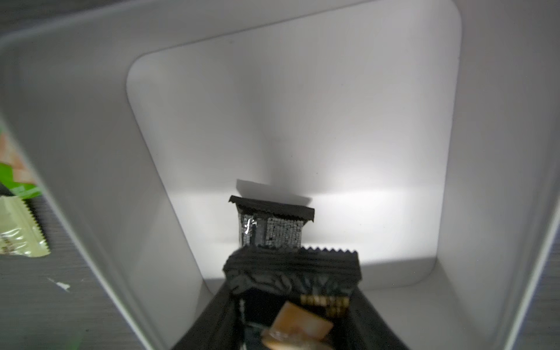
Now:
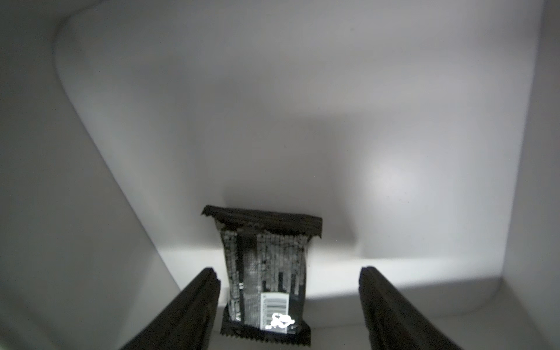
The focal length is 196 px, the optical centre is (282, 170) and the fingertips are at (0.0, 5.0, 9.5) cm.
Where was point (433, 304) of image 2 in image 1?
[388, 277]
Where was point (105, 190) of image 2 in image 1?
[152, 182]
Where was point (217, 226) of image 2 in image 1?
[238, 211]
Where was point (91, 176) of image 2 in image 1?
[145, 171]
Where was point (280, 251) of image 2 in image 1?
[283, 231]
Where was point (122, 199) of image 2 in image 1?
[161, 190]
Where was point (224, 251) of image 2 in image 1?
[242, 229]
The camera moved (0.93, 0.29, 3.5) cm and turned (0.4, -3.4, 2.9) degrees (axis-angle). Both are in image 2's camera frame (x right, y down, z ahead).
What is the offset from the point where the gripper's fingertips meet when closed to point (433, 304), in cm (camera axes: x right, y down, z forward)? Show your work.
In image 1: (388, 277)
Lens distortion: small, but non-square pixels can throw off triangulation
Depth: about 11.2 cm
Right of the camera: about 8.6 cm
Down from the camera: about 7.3 cm
From the fingertips = (right, down, depth) - fingertips = (8.6, 7.3, 11.2) - (0.0, 5.0, 9.5) = (8.6, 2.3, 1.7) cm
Between the fingers? no
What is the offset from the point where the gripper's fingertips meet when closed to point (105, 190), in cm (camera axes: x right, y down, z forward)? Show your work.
In image 1: (152, 182)
Lens distortion: small
Corrected for the turn = (152, 182) rotated by (-0.4, 3.4, -2.9) degrees = (169, 189)
Parallax in x = 169 - 105 = 64 px
Pixels from centre = 169 - 282 = -113 px
Depth = (focal length * move right - pixels from centre * move ahead) / parallax = (196 * 0.93 - (-113) * 3.5) / 64 = (182.28 - (-395.5)) / 64 = 577.78 / 64 = 9.0 cm
Right of the camera = (x - centre x) * depth / focal length = (105 - 282) * 9.0 / 196 = -8.1 cm
Down from the camera = (y - centre y) * depth / focal length = (190 - 170) * 9.0 / 196 = 0.9 cm
From the fingertips = (right, down, depth) - fingertips = (-8.1, 0.9, 9.0) - (0.0, 5.0, 9.5) = (-8.1, -4.1, -0.5) cm
Between the fingers? no
